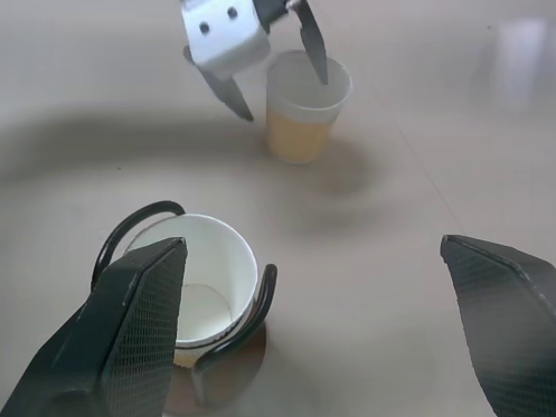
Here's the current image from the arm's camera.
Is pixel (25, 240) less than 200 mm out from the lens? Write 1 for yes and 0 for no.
0
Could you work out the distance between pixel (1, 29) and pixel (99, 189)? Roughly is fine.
It's about 225 mm.
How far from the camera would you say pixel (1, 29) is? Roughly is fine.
Around 444 mm.
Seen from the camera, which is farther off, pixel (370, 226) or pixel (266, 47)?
I'd go with pixel (370, 226).
